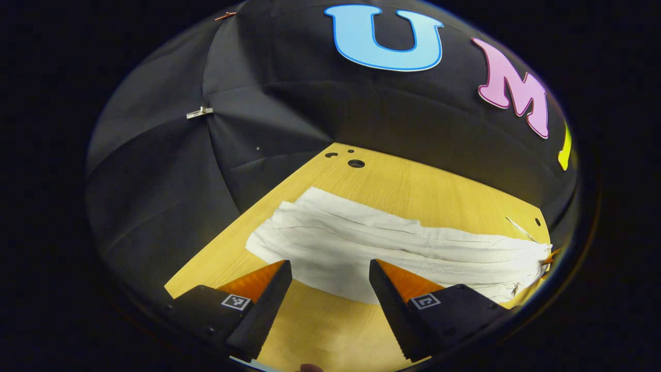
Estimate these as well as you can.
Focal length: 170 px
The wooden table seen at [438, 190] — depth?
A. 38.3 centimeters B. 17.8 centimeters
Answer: A. 38.3 centimeters
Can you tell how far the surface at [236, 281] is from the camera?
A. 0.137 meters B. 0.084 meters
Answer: B. 0.084 meters
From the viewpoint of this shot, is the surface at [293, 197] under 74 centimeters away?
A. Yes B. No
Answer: A. Yes
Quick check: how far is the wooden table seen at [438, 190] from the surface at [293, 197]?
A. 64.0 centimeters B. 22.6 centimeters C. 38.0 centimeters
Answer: C. 38.0 centimeters
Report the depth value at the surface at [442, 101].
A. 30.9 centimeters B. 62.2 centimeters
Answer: A. 30.9 centimeters
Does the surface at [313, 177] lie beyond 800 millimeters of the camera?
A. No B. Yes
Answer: A. No
